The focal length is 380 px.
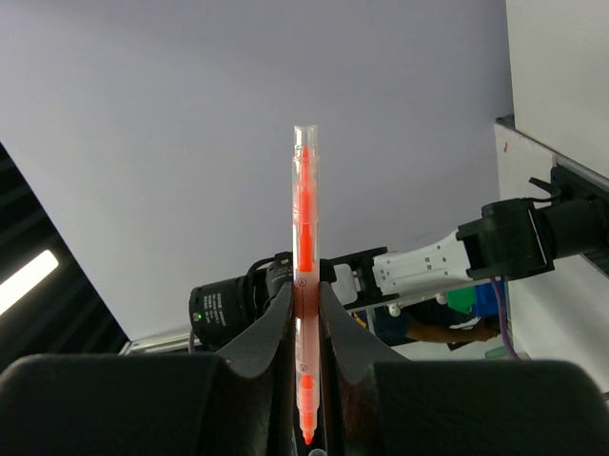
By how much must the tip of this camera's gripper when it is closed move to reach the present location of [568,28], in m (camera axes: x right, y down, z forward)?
(0.277, -0.239, 0.248)

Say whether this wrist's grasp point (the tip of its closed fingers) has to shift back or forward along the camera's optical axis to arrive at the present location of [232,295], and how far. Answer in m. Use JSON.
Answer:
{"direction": "forward", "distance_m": 0.188}

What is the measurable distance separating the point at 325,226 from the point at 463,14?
0.431 meters

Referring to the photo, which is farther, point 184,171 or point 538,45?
point 184,171

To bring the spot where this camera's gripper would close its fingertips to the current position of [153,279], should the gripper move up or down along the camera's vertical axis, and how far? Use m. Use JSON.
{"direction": "down", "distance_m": 0.088}

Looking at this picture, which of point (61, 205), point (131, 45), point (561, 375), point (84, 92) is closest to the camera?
point (561, 375)

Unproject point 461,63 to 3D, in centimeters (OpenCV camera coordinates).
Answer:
(24.3, -27.8, 60.4)

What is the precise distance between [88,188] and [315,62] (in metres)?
0.518

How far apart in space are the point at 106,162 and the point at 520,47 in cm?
73.3

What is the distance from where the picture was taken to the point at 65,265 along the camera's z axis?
2331 mm

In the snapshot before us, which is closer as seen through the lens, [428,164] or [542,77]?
[542,77]

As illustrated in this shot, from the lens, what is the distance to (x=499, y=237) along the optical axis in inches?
15.69

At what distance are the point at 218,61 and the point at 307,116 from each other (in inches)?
6.88

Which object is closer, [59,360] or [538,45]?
[59,360]

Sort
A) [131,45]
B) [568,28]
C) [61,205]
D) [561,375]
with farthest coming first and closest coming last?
[61,205] > [131,45] > [568,28] > [561,375]

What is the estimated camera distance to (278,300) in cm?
11.7

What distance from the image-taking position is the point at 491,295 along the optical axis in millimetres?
1036

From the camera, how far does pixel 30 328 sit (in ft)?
6.569

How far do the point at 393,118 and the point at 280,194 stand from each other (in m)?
0.254

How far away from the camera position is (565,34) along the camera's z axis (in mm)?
405

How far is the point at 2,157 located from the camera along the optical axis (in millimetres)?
2080

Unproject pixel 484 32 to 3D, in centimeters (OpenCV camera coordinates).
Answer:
(27.1, -31.6, 58.1)

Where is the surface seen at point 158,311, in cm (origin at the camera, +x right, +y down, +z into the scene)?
(-37.4, 18.8, 90.6)

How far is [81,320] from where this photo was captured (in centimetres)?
234.6

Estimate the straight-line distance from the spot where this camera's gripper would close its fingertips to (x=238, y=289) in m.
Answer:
0.205

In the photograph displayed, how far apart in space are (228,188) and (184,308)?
0.343 metres

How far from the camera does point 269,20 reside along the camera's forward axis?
0.590 m
